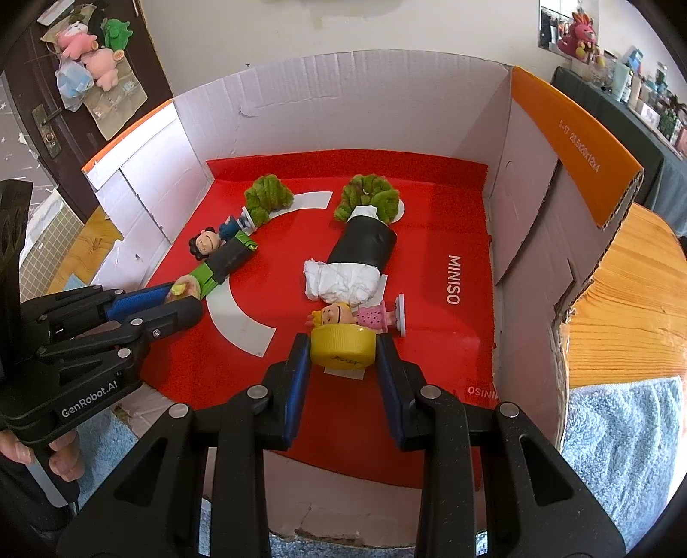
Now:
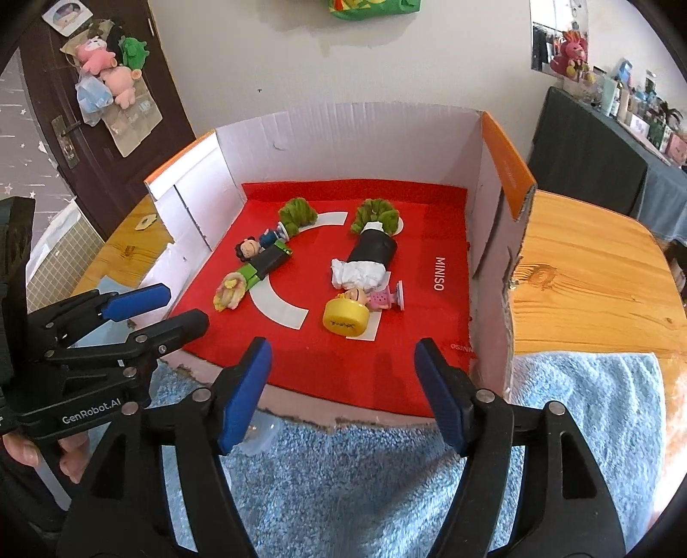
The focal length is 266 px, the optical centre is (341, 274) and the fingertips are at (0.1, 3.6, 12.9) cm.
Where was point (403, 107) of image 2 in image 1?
[405, 57]
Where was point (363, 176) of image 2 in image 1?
[351, 146]
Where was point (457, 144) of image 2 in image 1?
[476, 106]
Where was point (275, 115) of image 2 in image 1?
[240, 75]
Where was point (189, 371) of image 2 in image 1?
[126, 414]
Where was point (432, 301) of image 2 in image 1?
[443, 321]
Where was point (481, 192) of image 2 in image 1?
[509, 170]
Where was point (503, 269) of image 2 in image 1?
[558, 293]
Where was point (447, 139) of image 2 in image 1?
[463, 98]
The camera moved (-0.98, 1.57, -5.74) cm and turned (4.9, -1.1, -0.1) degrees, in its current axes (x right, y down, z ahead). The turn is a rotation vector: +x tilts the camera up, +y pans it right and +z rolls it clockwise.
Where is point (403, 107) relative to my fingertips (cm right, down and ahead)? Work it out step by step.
Same point in image 1: (405, 57)
Lens distortion: too large to triangulate
Depth ≈ 18.7 cm
Right of the camera ≈ 5.2 cm
Down from the camera ≈ -14.0 cm
From the fingertips = (right, down, depth) - fingertips = (5.2, -14.0, 18.7) - (0.1, 3.6, 12.9) = (5.1, -17.6, 5.8) cm
Would the fingertips close on that exact spot? no
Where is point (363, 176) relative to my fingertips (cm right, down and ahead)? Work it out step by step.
Same point in image 1: (351, 146)
Lens distortion: small
Without the rotation = (351, 146) rotated by (-4.9, 1.1, 0.1) degrees = (356, 173)
Parallax in x = 356 - 363 = -7 px, too small to triangulate
Depth ≈ 25.1 cm
Right of the camera ≈ 2.1 cm
Down from the camera ≈ -9.7 cm
From the fingertips = (right, down, depth) - fingertips = (2.1, -9.7, 25.1) - (0.1, 3.6, 12.9) = (2.0, -13.3, 12.2) cm
Would the fingertips close on that exact spot? no
